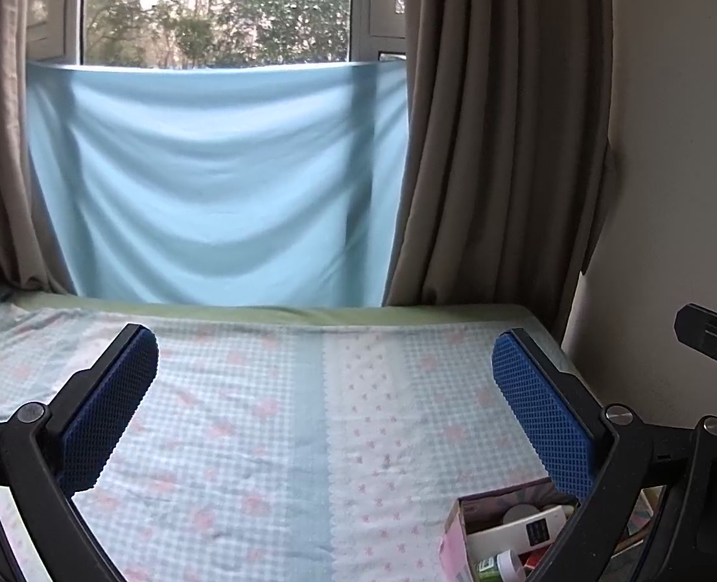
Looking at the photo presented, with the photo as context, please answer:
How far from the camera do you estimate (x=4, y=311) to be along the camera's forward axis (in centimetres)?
80.4

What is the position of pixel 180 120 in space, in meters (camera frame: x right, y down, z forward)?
(-0.502, -0.467, 0.972)

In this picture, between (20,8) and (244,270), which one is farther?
(244,270)

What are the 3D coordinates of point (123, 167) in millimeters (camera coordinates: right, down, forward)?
(-708, -349, 1013)

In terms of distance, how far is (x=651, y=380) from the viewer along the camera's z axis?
2.534 ft

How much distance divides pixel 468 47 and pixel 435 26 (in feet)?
0.295

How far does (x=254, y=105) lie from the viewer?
98.1 centimetres

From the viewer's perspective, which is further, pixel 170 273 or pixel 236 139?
pixel 170 273

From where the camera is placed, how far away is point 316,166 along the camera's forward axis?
3.560 ft

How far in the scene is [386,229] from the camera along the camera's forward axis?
1190mm

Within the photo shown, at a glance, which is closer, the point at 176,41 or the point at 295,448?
the point at 295,448

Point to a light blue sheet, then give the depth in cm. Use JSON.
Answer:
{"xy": [217, 182], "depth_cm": 107.4}

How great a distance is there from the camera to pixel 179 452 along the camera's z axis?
634 mm

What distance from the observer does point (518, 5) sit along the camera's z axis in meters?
0.724

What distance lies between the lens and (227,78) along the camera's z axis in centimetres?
93.6

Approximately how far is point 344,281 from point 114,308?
0.707 m

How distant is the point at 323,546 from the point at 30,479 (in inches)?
23.51

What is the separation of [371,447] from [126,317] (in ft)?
2.260
